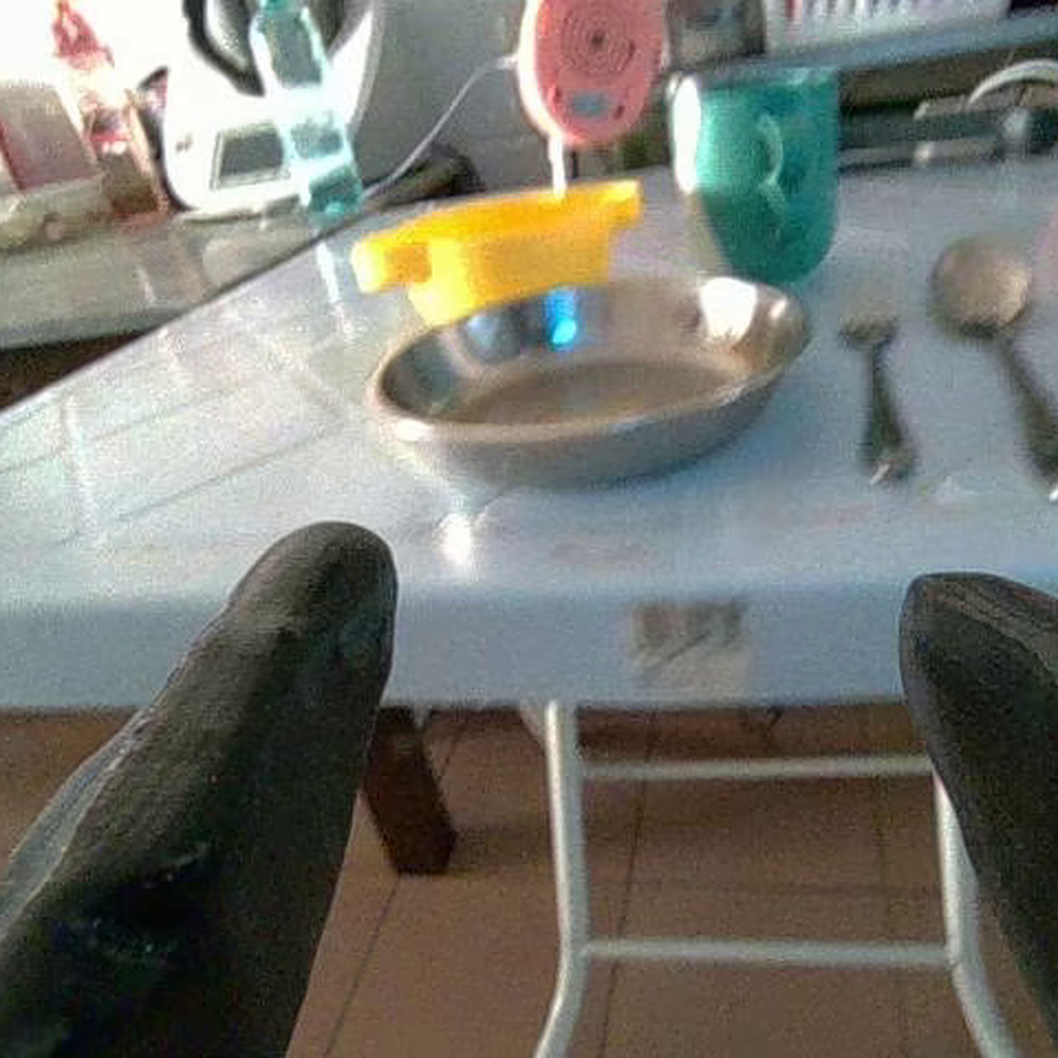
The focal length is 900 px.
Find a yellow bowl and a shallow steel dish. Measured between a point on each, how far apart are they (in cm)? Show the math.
Yellow bowl: at (461, 258), depth ≈ 40.4 cm
Shallow steel dish: at (558, 386), depth ≈ 37.1 cm
Difference across the image ≈ 7.7 cm
Depth difference = 40.4 - 37.1 = 3.3 cm
Total distance = sqrt(difference across the image^2 + depth difference^2) = sqrt(7.7^2 + 3.3^2) = 8.4 cm
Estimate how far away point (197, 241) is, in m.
0.98
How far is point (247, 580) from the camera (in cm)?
8.4
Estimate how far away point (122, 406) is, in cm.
47.4
